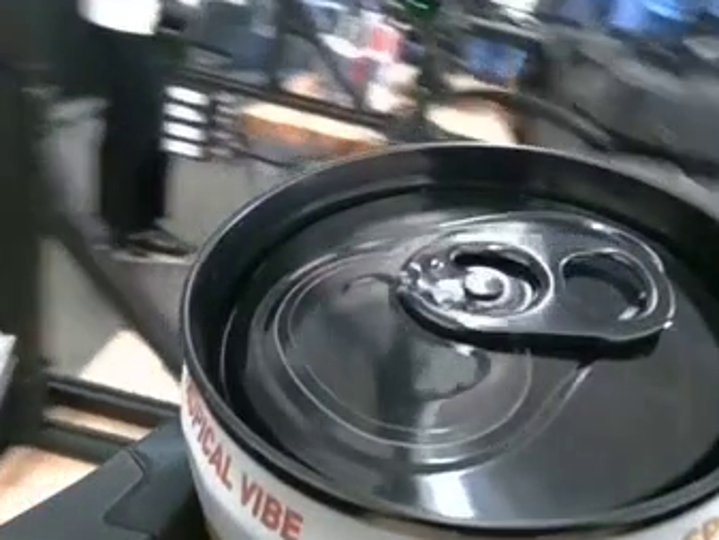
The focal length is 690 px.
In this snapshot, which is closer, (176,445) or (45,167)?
(176,445)

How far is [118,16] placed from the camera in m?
1.829

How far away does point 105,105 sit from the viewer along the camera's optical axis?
77.25 inches

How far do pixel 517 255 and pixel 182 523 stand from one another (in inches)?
1.61

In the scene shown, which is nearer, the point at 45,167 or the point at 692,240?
the point at 692,240

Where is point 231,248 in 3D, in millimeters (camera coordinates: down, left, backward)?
(-2, 12, -67)

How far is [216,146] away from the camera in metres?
1.873

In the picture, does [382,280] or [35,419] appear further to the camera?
[35,419]

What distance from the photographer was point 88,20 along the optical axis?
6.053ft

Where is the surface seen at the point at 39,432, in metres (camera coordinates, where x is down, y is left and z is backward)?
(0.133, 0.261, -0.580)

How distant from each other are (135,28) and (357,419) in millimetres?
1990

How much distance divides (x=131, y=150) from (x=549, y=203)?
2.073 metres

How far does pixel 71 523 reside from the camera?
61mm

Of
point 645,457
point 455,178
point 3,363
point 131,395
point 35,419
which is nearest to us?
point 645,457

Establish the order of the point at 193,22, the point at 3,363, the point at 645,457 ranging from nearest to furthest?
the point at 645,457, the point at 3,363, the point at 193,22

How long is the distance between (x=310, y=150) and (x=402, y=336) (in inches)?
64.71

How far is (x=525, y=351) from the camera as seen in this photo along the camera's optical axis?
5.4 centimetres

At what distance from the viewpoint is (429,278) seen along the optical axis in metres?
0.061

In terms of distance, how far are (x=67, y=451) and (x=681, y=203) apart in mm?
601

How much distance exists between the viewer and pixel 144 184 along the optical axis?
2.090m

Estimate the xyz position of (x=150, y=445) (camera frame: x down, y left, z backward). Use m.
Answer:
(0.019, 0.023, -0.078)

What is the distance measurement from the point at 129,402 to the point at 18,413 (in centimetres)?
8.9

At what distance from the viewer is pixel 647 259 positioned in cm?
6.0
